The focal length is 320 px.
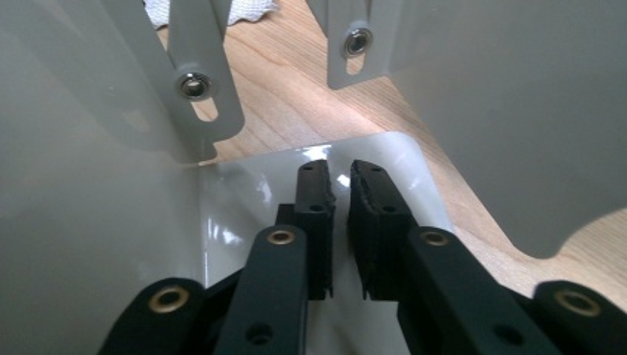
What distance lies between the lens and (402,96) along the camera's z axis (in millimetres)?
136

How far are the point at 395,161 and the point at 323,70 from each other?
5.7cm

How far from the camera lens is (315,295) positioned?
0.076 meters

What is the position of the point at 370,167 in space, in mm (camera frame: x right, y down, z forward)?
(17, -3, 94)

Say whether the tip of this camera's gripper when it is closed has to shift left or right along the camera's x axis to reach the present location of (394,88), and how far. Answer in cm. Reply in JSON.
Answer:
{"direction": "right", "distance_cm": 2.7}

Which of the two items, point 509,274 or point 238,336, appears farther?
point 509,274

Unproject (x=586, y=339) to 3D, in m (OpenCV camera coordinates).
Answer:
(0.041, 0.024, 0.047)

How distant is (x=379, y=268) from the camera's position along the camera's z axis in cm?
7.6

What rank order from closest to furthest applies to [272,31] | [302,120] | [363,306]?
[363,306]
[302,120]
[272,31]

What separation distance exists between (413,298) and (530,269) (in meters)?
0.061

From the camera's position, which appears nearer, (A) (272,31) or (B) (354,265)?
(B) (354,265)

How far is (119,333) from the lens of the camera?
0.160ft

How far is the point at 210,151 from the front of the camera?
0.370ft

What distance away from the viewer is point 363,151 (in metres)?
0.124

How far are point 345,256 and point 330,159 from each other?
4.3cm

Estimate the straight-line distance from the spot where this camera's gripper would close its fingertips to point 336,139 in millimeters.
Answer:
28

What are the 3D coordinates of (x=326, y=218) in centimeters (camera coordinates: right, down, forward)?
(0.3, 0.9, 7.3)

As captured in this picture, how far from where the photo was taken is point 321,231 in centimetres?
7.3

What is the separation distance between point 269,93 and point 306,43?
37mm

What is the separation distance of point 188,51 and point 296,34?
0.097 m

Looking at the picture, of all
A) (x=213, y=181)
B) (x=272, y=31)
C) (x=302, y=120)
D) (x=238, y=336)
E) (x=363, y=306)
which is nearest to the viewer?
(x=238, y=336)

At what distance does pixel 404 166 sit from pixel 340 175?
0.031 m

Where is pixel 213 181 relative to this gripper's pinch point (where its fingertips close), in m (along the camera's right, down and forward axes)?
(-0.044, -0.005, 0.000)

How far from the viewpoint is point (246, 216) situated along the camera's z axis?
0.330ft

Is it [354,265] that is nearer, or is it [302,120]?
[354,265]

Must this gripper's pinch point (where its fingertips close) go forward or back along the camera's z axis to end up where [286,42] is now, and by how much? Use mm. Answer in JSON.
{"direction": "forward", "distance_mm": 48}

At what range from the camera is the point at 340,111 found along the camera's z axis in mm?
137
